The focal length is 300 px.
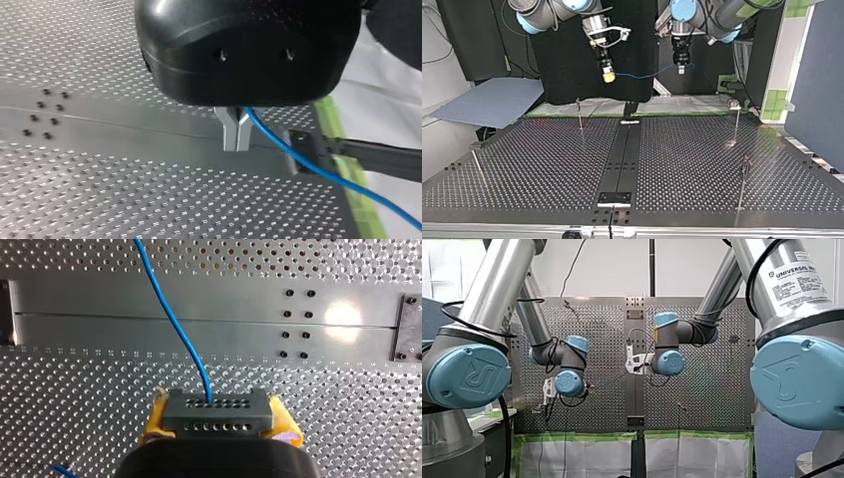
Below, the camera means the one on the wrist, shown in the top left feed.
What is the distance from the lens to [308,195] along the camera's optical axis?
521mm

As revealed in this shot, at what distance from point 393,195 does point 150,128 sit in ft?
1.54

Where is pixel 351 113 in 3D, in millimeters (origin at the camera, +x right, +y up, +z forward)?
(316, 34, 699)

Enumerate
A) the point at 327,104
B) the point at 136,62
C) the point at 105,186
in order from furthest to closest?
1. the point at 327,104
2. the point at 136,62
3. the point at 105,186

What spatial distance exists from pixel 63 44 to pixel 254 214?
0.50 m

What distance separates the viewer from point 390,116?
2.403 ft

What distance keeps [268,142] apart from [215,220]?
7.71 inches

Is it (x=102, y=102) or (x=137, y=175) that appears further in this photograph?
(x=102, y=102)

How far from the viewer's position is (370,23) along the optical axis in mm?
1059

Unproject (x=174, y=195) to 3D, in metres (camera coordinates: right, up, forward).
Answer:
(-0.061, -0.102, 0.461)

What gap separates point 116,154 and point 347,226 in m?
0.40

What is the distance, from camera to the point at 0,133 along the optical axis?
0.46 meters

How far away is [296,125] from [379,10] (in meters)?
0.69

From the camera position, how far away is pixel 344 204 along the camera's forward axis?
0.53 meters

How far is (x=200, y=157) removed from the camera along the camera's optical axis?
20.33 inches

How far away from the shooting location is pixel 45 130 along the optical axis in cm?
47.7

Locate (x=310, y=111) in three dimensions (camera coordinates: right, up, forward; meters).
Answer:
(0.212, 0.037, 0.665)

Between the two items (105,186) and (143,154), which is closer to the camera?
(105,186)

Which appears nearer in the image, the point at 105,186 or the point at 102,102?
the point at 105,186

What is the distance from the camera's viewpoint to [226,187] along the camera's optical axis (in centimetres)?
49.1

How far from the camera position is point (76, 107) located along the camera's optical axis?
0.52 m

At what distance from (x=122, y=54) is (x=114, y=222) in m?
0.36

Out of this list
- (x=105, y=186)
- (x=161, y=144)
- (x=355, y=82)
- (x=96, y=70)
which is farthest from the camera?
(x=355, y=82)
